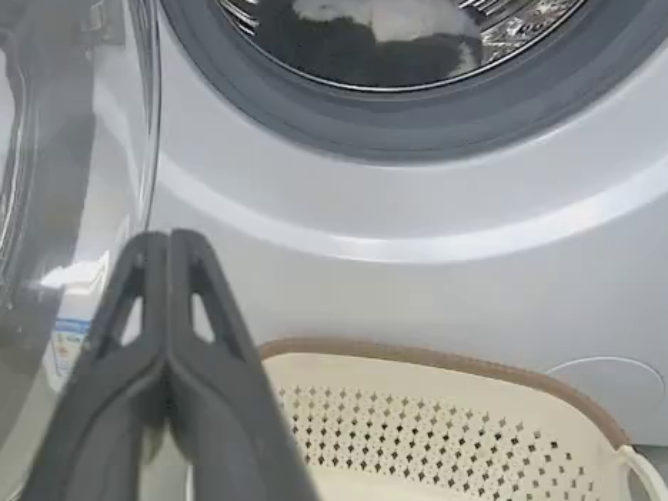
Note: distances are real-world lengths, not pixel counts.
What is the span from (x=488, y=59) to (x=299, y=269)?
0.698 feet

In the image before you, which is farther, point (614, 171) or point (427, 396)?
point (427, 396)

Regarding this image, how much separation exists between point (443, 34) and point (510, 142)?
15.7cm

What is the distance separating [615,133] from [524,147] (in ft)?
0.19

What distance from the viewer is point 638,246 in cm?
56.3

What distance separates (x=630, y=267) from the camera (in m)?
0.57

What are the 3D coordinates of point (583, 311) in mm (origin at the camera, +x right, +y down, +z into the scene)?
(192, 49, 600)

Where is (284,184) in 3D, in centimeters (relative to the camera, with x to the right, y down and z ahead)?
(-3.8, -5.0, 53.8)

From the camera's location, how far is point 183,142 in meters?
0.51

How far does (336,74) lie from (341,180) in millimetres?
114

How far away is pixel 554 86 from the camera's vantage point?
0.51m

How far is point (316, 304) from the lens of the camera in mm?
589

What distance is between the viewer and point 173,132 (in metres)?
0.51

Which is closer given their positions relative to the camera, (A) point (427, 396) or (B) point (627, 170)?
(B) point (627, 170)

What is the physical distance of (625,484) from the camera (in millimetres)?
540

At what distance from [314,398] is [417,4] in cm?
36.5

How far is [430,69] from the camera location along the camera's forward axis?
604mm

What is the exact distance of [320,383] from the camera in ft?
2.00

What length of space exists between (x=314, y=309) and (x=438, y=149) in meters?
0.16

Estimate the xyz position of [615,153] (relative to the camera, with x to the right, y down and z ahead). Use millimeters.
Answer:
(193, -68, 535)
